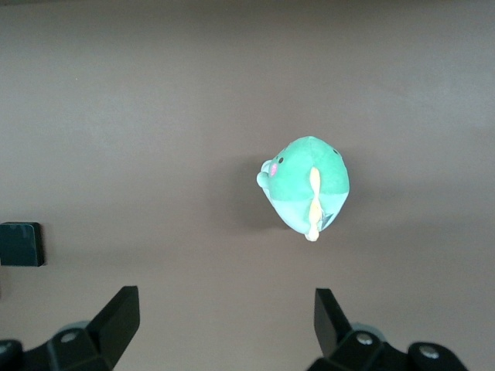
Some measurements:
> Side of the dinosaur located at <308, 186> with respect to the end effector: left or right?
right
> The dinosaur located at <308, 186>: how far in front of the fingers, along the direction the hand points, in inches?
7.8 inches
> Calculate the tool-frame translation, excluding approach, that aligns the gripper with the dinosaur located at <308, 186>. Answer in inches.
3.2 inches right / 1.5 inches up
